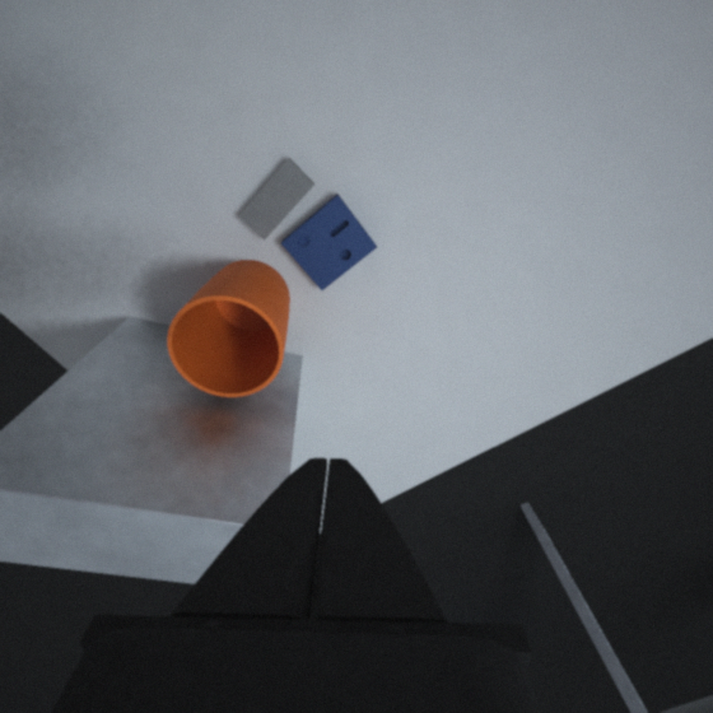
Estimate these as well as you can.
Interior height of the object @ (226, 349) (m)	0.117
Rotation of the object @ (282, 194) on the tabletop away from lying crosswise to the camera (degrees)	44
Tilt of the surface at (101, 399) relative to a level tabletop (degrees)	90
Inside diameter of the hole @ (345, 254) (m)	0.011
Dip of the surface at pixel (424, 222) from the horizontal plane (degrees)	0
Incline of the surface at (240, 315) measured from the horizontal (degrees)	0
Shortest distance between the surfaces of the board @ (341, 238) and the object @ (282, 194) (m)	0.012
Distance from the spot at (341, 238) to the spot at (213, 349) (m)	0.158
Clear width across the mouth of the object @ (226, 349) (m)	0.081
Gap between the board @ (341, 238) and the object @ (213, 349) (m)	0.024
